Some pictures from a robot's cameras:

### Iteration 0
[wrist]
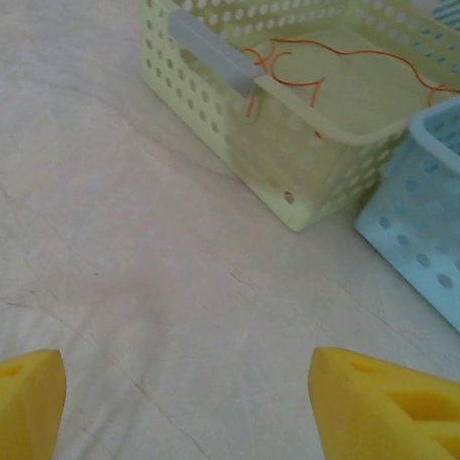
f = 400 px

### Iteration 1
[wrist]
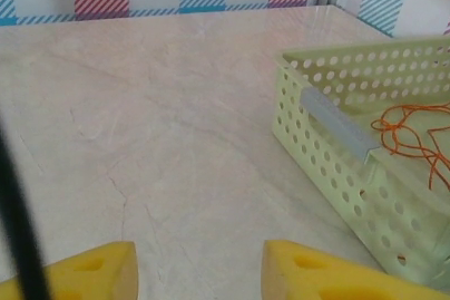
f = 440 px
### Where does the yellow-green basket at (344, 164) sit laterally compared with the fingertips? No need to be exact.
right: 0.11 metres


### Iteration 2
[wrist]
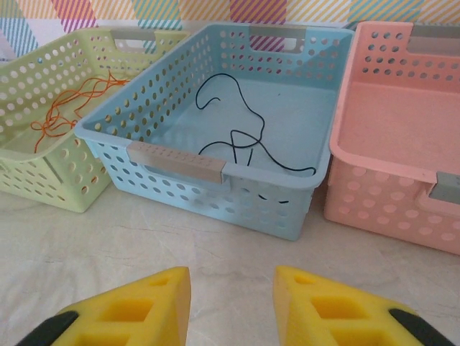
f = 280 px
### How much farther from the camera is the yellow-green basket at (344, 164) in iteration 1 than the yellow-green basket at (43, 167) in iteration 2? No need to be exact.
0.08 metres

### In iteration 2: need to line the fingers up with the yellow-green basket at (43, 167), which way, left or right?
left

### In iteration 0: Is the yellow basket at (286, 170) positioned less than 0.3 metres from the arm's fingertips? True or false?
true

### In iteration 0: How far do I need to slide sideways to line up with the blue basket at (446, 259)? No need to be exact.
right: 0.14 metres

